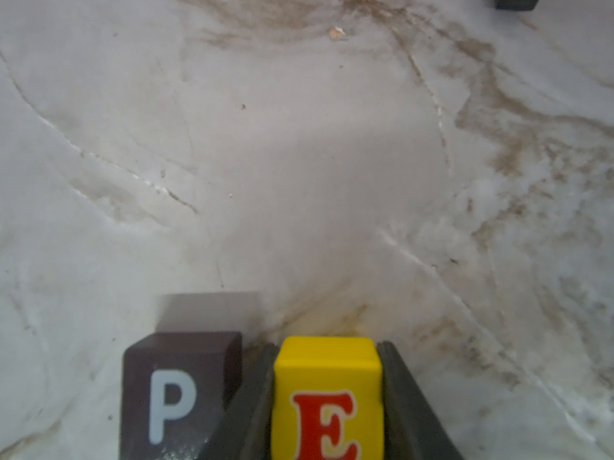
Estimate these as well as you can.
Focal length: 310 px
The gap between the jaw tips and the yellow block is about 1.7 cm.
